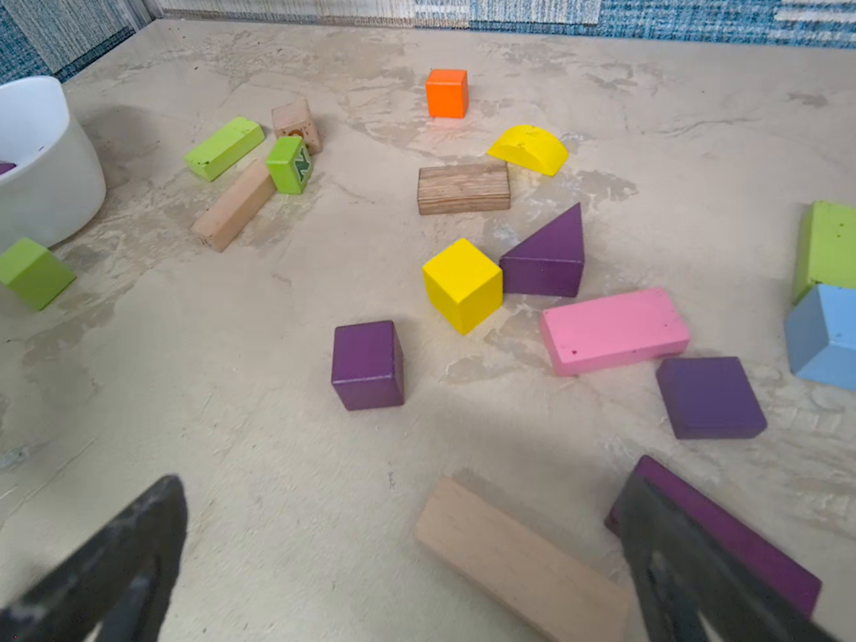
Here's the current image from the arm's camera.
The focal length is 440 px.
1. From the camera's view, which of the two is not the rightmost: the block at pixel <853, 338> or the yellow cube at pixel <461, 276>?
The yellow cube.
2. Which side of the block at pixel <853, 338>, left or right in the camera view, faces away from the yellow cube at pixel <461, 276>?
Right.
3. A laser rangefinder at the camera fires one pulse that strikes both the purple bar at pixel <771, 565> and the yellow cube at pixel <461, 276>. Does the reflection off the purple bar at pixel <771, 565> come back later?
No.
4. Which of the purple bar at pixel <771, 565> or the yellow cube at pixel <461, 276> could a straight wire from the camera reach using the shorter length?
The purple bar.
